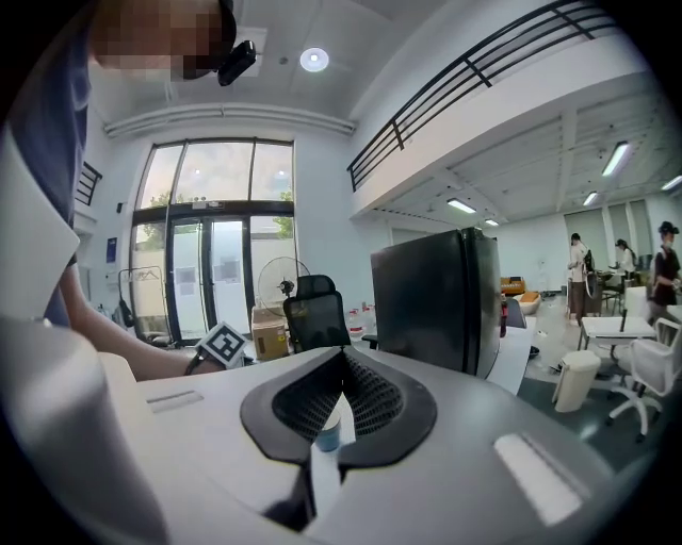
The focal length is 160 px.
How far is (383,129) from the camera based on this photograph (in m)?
2.30

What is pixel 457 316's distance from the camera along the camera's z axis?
13.70 inches

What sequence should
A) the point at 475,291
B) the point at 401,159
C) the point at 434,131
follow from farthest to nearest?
the point at 401,159
the point at 434,131
the point at 475,291

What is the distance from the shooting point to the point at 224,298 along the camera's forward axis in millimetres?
2572

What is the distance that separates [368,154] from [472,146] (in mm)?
2070

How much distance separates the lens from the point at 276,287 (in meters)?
2.16

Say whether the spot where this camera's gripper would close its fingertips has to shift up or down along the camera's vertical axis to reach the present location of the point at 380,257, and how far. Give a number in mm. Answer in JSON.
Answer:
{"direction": "up", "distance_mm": 101}

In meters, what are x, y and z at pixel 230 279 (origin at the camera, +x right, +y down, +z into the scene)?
(-2.115, 0.174, 2.646)

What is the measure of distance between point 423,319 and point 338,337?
909 mm

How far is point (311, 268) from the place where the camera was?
301.7 centimetres

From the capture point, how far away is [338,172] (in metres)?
3.36

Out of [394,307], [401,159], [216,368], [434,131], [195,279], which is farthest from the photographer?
[195,279]

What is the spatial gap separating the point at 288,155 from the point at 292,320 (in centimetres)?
382.0

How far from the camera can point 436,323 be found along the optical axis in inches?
15.86

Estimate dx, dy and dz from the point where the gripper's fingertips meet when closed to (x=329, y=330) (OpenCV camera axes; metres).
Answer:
(-0.103, 0.412, 1.086)

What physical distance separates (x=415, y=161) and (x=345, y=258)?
2.14 metres

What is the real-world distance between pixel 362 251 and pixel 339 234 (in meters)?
0.65

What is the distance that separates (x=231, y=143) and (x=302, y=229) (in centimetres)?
273.9

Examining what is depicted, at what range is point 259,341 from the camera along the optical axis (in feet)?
6.67

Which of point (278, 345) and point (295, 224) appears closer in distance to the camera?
point (278, 345)

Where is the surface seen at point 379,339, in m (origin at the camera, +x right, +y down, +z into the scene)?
(0.143, 0.277, 0.611)

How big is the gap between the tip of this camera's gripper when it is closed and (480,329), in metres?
0.40

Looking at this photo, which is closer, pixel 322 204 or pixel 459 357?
pixel 459 357

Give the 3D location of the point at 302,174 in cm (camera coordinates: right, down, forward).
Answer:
(-87.8, -201.1, 302.2)

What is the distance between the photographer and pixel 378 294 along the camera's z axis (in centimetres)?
60.4

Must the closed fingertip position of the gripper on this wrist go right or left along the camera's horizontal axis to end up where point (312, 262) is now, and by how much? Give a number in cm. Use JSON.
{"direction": "left", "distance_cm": 59.1}

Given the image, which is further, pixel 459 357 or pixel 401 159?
pixel 401 159
